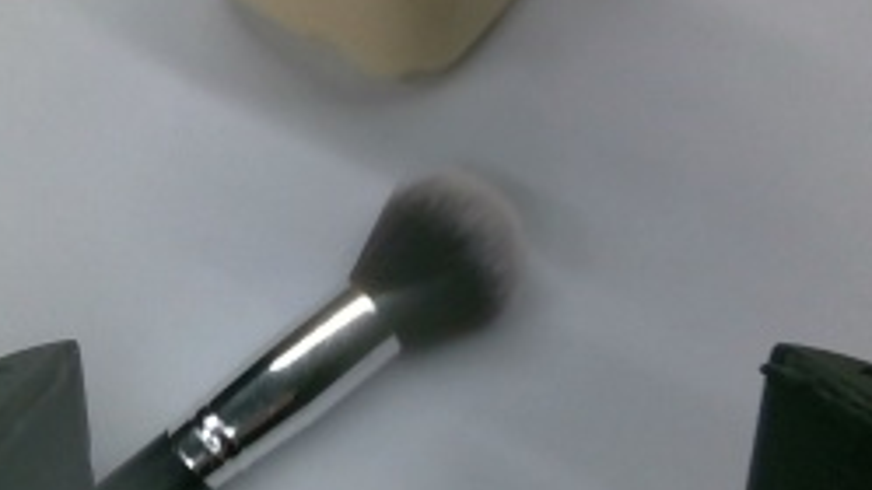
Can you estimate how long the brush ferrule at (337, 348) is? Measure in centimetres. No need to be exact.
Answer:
5 cm
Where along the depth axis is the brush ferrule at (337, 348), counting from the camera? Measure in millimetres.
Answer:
161 mm
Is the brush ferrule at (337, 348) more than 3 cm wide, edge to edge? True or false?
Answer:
false
